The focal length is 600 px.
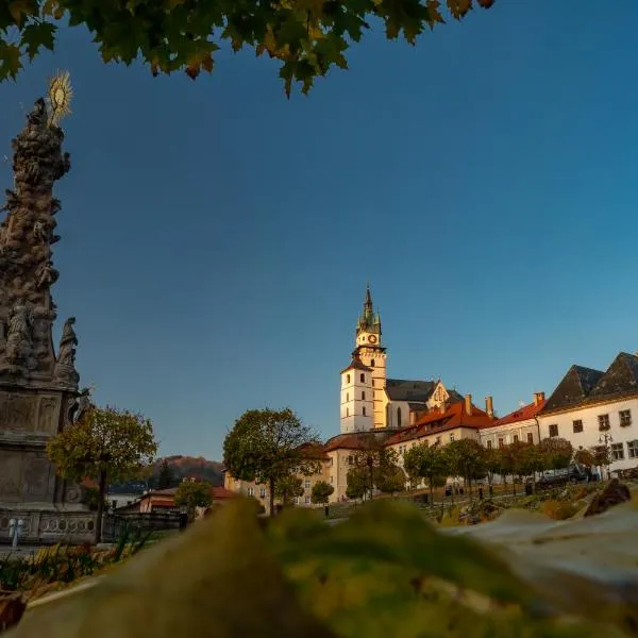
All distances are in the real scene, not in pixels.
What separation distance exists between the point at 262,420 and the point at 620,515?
4205 centimetres

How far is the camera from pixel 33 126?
2611 cm

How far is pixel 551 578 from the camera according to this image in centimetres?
41

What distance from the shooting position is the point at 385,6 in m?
4.77

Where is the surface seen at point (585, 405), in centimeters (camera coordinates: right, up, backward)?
(2538, -826, -5750)

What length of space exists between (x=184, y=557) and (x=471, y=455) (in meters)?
58.7

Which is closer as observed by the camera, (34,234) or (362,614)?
(362,614)

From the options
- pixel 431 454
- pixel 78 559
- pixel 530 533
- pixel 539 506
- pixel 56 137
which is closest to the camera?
pixel 530 533

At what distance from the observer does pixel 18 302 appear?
23812 millimetres

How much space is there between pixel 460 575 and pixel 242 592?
0.45 ft

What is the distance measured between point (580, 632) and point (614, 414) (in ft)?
202

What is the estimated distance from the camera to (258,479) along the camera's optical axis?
42.8 metres

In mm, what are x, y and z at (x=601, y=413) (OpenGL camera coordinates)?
(26273, -8758, -56156)

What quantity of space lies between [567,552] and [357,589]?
195 millimetres

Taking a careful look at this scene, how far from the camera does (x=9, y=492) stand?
21266 millimetres

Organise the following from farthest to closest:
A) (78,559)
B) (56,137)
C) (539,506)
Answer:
1. (56,137)
2. (78,559)
3. (539,506)

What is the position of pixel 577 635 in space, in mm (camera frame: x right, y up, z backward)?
(151, -185, -353)

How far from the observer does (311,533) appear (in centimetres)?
43

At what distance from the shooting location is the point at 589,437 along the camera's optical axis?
56688mm

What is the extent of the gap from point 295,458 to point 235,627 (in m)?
42.0

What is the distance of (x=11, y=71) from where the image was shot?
18.4 feet

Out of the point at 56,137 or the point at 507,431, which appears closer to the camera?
the point at 56,137

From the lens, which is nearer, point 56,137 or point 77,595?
point 77,595
